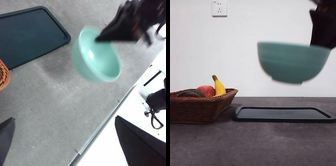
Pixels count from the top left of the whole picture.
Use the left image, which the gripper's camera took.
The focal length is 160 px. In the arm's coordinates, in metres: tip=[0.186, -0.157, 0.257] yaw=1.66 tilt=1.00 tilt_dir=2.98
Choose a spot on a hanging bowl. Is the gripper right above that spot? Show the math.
Hanging bowl: pixel (95, 55)
Going straight down, the gripper lands at: (22, 162)
Offset right in the image ~ 0.137 m
Offset up in the image ~ 0.243 m
Image right, in the arm's axes = (cos(yaw), sin(yaw)) = (cos(1.66), sin(1.66)) = (-0.089, 0.996)
Image up, in the arm's axes = (-sin(yaw), cos(yaw)) = (-0.996, -0.089)
Move = offset right * image right + offset up * image up = 0.137 * (-0.089, 0.996) + 0.243 * (-0.996, -0.089) = (-0.254, 0.115) m
New position = tip + move = (0.186, -0.157) + (-0.254, 0.115) = (-0.068, -0.042) m
Length of the move = sqrt((-0.254)**2 + 0.115**2) = 0.279 m
Lined up (within 0.02 m)? 0.279 >= 0.02, so no
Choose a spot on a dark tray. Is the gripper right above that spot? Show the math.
Dark tray: pixel (21, 34)
Going straight down, the gripper lands at: (22, 162)
Offset right in the image ~ -0.054 m
Offset up in the image ~ 0.327 m
Image right, in the arm's axes = (cos(yaw), sin(yaw)) = (cos(1.66), sin(1.66)) = (-0.089, 0.996)
Image up, in the arm's axes = (-sin(yaw), cos(yaw)) = (-0.996, -0.089)
Move = offset right * image right + offset up * image up = -0.054 * (-0.089, 0.996) + 0.327 * (-0.996, -0.089) = (-0.321, -0.083) m
New position = tip + move = (0.186, -0.157) + (-0.321, -0.083) = (-0.135, -0.240) m
Length of the move = sqrt((-0.321)**2 + (-0.083)**2) = 0.332 m
Lined up (within 0.02 m)? 0.332 >= 0.02, so no
